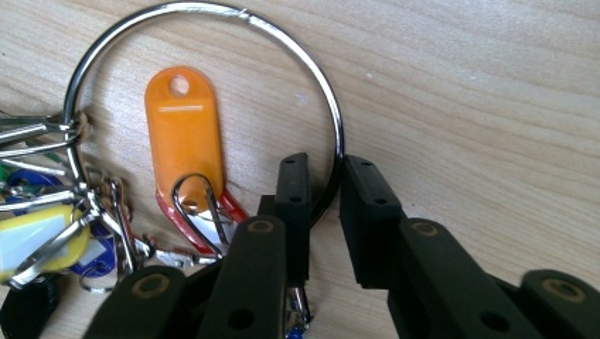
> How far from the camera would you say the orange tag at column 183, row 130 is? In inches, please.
about 3.9 inches
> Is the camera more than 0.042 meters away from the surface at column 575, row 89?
yep
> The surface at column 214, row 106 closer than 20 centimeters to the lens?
yep
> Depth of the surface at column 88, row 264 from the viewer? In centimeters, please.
about 11.4 centimeters
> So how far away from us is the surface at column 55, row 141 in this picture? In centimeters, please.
about 9.6 centimeters
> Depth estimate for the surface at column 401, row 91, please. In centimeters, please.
about 10.0 centimeters
